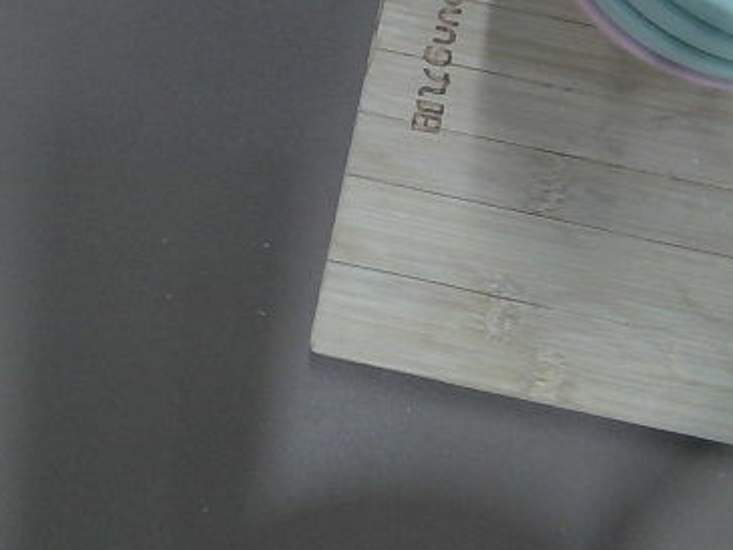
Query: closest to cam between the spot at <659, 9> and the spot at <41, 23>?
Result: the spot at <659, 9>
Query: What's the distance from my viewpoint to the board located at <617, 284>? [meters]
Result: 0.323 m
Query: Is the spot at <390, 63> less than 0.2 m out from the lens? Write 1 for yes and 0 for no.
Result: 0
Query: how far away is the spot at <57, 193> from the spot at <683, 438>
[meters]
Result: 0.246 m
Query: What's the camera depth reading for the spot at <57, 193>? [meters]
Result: 0.340 m
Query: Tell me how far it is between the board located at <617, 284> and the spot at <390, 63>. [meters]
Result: 0.109 m
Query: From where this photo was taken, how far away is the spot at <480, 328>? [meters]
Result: 0.326 m
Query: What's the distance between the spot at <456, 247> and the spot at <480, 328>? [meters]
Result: 0.029 m
